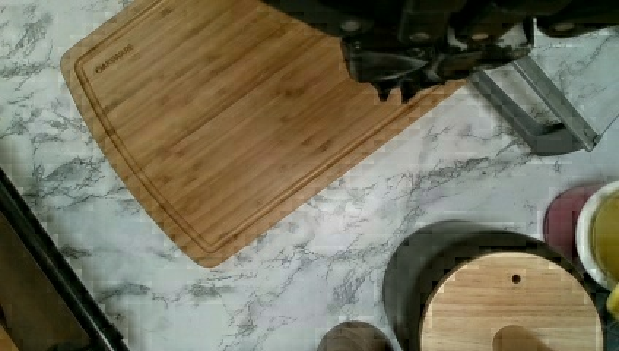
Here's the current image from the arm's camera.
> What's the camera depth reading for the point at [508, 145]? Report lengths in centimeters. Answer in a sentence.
Relative to the camera, the point at [508, 145] sits at a depth of 51.2 cm.
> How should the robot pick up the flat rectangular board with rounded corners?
It should grip the board firmly by one edge and lift it slowly, keeping it balanced.
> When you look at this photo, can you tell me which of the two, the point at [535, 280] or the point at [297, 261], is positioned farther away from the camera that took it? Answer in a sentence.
Of the point at [535, 280] and the point at [297, 261], the more distant from the viewpoint is the point at [297, 261].
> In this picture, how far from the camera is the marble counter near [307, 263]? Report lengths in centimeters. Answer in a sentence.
Measured from the camera, the marble counter near [307, 263] is 50.9 cm away.
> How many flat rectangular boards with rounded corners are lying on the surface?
One board.
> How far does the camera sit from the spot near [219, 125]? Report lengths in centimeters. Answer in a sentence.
Measured from the camera, the spot near [219, 125] is 49.9 cm away.
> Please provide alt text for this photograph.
A robot gripper is positioned above a wooden cutting board on a white and grey marble-patterned surface, with a round wooden lid nearby.
